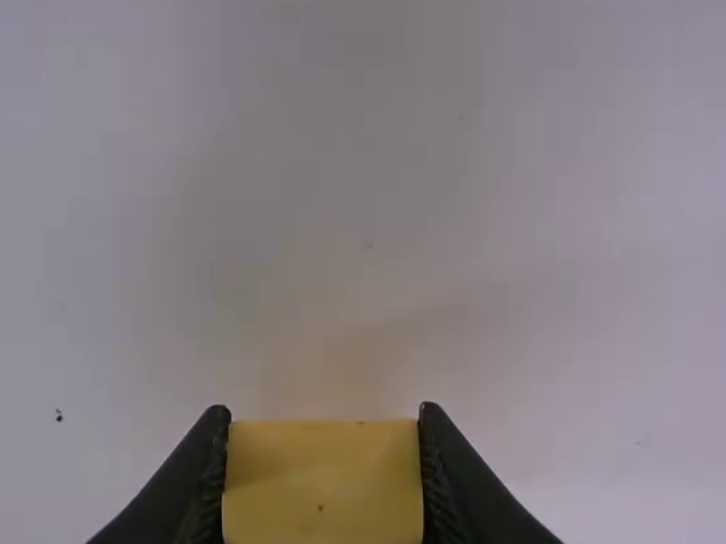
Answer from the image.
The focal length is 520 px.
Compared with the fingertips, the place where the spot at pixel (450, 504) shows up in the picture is lower.
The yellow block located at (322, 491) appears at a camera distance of 81 mm.
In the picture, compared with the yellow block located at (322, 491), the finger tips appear higher.
